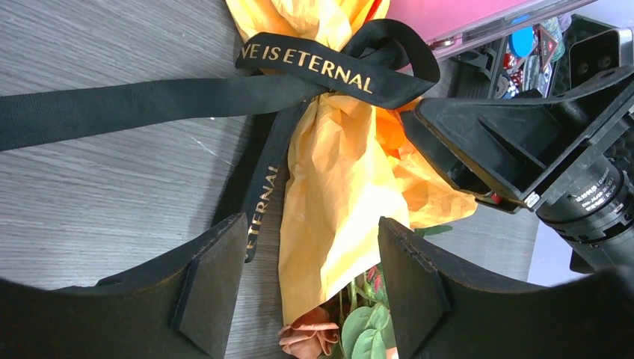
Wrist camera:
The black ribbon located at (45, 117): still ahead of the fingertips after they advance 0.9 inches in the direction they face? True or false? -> true
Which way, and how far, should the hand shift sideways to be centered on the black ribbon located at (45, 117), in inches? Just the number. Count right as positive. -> -5.4
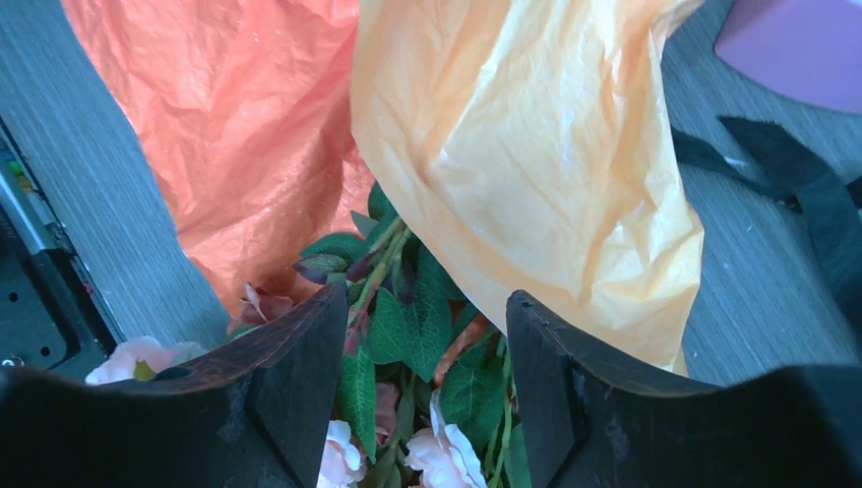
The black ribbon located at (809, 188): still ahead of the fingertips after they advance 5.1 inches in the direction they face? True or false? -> false
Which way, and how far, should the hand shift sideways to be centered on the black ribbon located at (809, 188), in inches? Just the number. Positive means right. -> +7.9
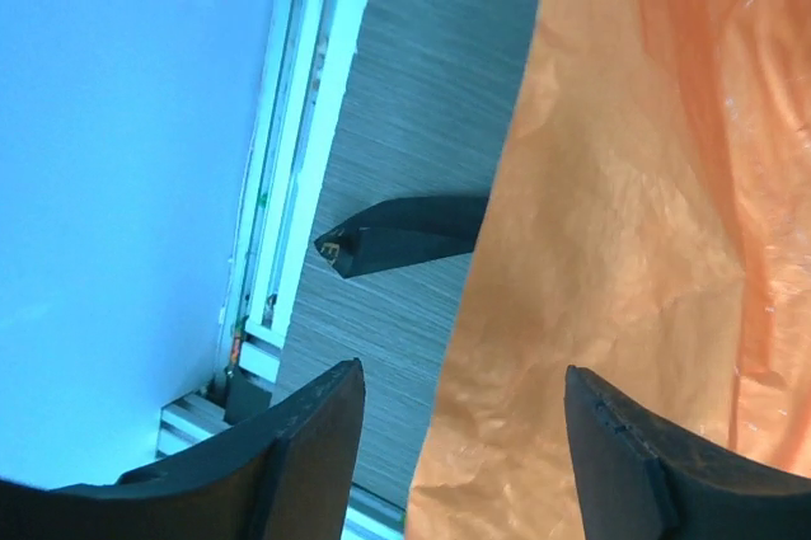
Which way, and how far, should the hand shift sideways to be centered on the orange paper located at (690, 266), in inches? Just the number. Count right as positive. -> +3.3
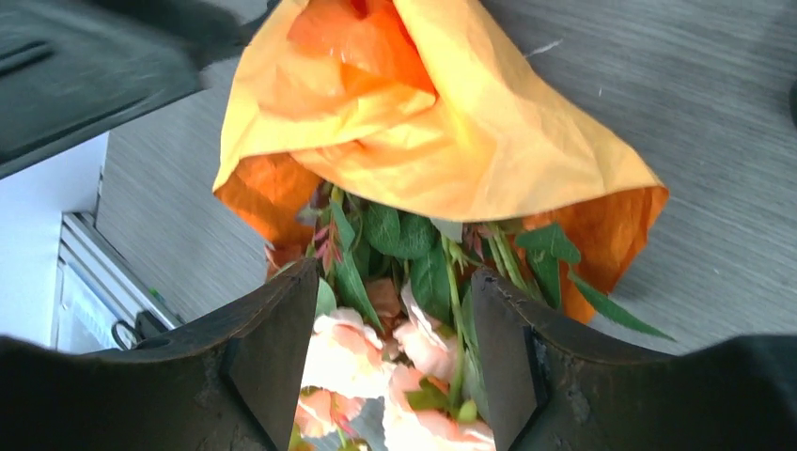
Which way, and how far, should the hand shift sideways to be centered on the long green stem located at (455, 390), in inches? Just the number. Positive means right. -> +1.2
